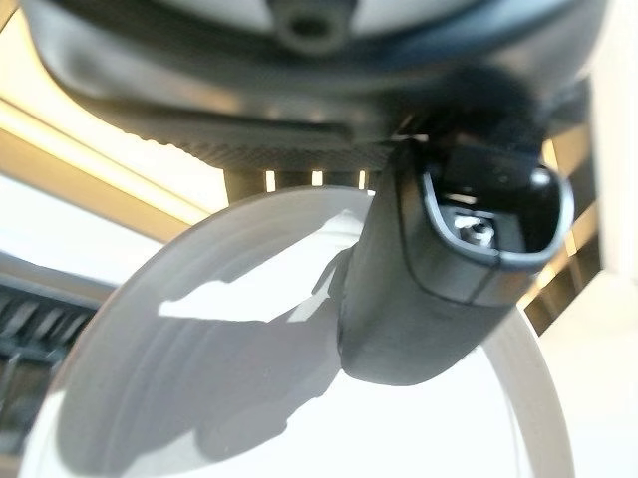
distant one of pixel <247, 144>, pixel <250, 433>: pixel <250, 433>
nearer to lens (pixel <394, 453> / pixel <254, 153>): pixel <254, 153>
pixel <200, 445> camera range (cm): 10
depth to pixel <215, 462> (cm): 10
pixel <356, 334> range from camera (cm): 8
